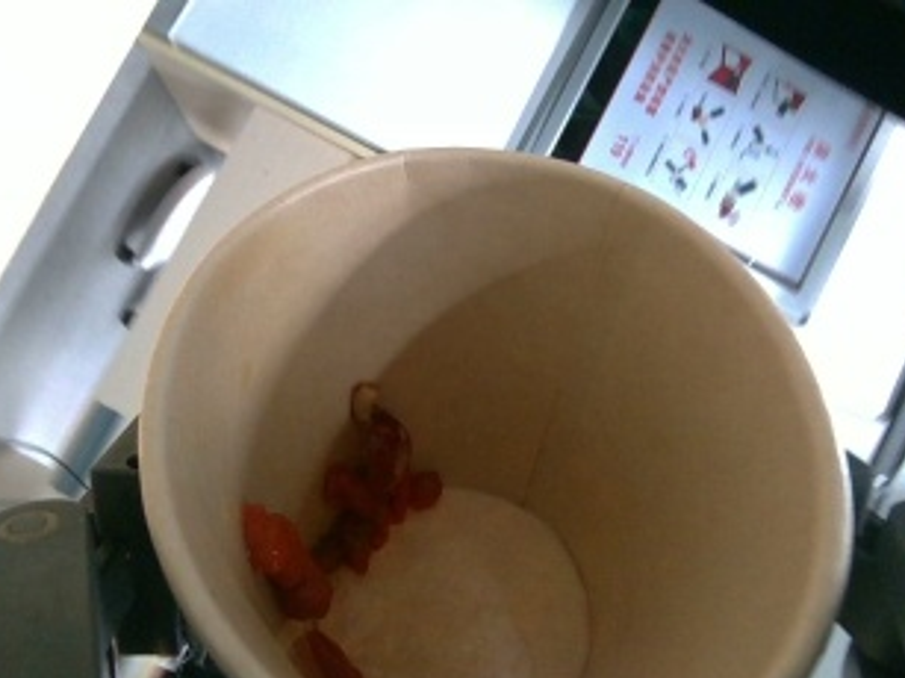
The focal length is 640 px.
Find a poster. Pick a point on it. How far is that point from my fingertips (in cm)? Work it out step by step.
Where the fingertips would meet: at (444, 390), depth ≈ 11.2 cm
Poster: at (732, 131), depth ≈ 148.1 cm
Forward = object depth - fingertip depth = 148.1 - 11.2 = 136.9 cm
Right of the fingertips ≈ 78.0 cm
Down from the fingertips ≈ -52.4 cm
Straight-line distance = √(forward² + right² + down²) = √(136.9² + 78.0² + (-52.4)²) = 166.0 cm
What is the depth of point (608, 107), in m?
1.474
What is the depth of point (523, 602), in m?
0.135
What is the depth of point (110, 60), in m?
0.409
